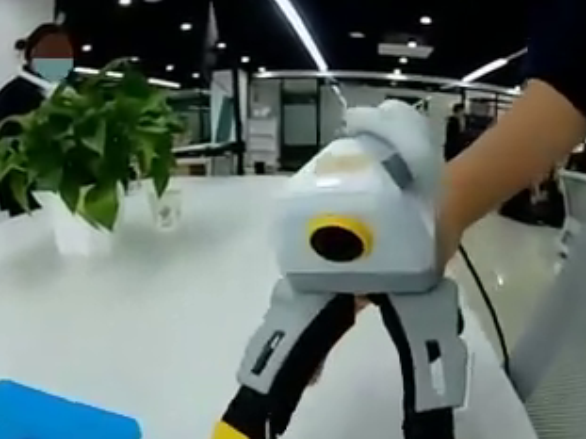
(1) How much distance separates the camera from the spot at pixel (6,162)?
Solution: About 50.9 cm.
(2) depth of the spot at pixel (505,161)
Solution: About 25.1 cm.
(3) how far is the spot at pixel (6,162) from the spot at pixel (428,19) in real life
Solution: About 546.1 cm.
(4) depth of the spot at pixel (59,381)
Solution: About 28.2 cm.
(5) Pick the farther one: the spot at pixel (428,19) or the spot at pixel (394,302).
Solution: The spot at pixel (428,19).
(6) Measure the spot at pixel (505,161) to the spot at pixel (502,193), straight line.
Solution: About 2.3 cm.
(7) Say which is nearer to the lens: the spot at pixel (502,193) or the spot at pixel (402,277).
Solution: The spot at pixel (402,277).
